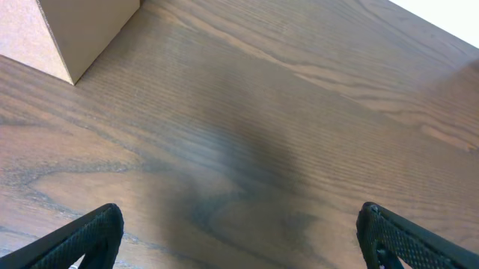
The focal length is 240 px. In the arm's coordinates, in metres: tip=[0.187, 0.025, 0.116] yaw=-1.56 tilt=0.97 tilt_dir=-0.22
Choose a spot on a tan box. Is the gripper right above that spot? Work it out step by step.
Tan box: pixel (57, 32)
Where the gripper would land: (188, 245)
Offset right in the image ≈ -0.122 m
Offset up in the image ≈ 0.134 m
Image right, in the arm's axes = (cos(yaw), sin(yaw)) = (cos(-1.56), sin(-1.56)) = (0.011, -1.000)
Image up, in the arm's axes = (-sin(yaw), cos(yaw)) = (1.000, 0.011)
Move = offset right × image right + offset up × image up = -0.122 × (0.011, -1.000) + 0.134 × (1.000, 0.011) = (0.133, 0.123) m
Target = tip + move = (0.187, 0.025) + (0.133, 0.123) = (0.320, 0.148) m
Distance to move = √(0.133² + 0.123²) = 0.181 m
Lined up (within 0.02 m)? 0.181 ≥ 0.02, so no
